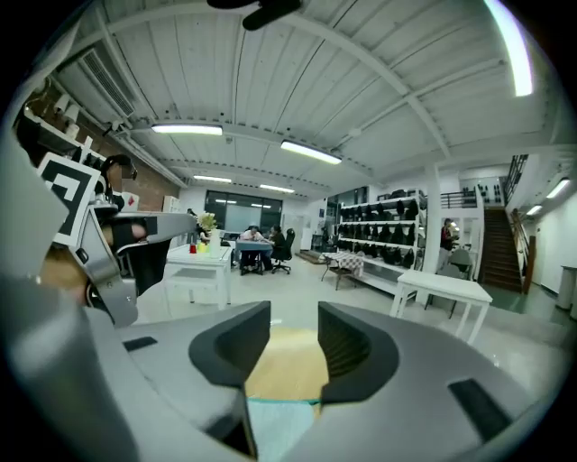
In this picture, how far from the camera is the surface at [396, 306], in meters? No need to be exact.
0.98 m.
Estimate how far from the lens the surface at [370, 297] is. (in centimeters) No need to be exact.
220 cm.
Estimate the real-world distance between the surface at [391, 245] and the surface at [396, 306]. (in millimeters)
1614 mm.
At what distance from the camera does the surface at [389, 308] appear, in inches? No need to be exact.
70 in.
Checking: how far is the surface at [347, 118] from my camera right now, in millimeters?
1667 mm.
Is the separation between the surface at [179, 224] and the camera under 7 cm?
No.
